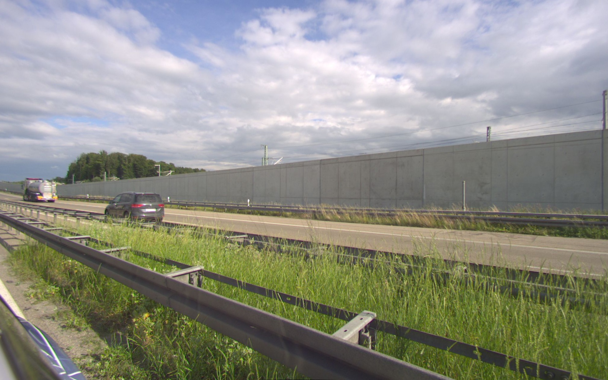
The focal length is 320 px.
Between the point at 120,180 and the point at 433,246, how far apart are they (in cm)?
6450

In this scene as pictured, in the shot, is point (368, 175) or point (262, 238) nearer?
point (262, 238)

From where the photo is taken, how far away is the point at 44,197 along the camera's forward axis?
48032 millimetres

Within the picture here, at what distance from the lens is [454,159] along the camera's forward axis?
22.7 meters

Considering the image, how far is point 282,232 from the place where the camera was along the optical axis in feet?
44.2

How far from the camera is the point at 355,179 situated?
28.1 metres

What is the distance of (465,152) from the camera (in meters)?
22.2

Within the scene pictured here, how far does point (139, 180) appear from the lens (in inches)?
2226

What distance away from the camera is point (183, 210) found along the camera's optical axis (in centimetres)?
1444

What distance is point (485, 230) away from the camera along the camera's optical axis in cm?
1573

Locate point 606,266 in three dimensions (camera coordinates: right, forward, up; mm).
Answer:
(6934, 7137, -1703)

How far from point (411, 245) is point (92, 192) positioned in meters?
75.8

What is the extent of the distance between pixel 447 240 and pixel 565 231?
22.0 ft

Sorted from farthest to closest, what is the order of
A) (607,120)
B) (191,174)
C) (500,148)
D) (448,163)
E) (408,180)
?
(191,174), (607,120), (408,180), (448,163), (500,148)

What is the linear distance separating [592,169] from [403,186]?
11034mm

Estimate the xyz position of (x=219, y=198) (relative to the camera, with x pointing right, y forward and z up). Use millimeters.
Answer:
(-10534, 41845, -1237)

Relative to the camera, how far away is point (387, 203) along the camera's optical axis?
26.0m

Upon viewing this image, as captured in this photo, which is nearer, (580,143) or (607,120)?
(580,143)

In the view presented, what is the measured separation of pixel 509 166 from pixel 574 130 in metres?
3.68

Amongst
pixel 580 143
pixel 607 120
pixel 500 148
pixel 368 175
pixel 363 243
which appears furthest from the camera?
pixel 607 120

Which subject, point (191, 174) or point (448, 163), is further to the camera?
point (191, 174)

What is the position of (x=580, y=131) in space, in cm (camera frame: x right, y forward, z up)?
(1618, 1816, 321)

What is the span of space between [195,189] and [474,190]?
36.1 metres
